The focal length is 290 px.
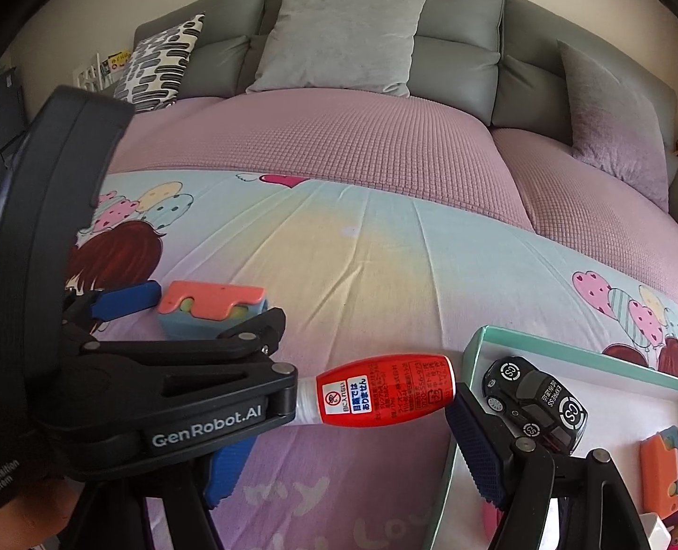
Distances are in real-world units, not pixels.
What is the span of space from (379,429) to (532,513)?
0.10 m

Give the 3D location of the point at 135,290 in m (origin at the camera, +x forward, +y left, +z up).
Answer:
(0.156, 0.134, -0.006)

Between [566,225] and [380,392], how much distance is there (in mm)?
374

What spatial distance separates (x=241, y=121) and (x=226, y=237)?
34.5 centimetres

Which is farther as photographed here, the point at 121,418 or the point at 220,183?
the point at 220,183

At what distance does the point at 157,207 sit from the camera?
0.26 meters

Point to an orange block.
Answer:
[660, 474]

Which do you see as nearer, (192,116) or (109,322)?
(109,322)

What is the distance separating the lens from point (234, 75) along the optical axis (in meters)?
0.76

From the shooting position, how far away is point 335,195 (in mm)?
268

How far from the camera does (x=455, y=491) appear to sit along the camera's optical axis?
4.05 inches

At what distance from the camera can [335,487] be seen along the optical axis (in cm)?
11.1

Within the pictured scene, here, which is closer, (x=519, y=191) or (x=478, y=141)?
(x=519, y=191)

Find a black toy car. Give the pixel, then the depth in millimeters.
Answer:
[533,398], 109 millimeters

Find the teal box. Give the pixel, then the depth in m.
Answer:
(472, 352), 0.132 m

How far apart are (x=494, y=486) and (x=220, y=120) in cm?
61.7

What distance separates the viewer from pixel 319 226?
0.23 metres

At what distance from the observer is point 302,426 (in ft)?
0.43

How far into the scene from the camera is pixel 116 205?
275mm

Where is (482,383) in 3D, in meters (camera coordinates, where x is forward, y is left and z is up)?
(0.137, -0.079, -0.058)
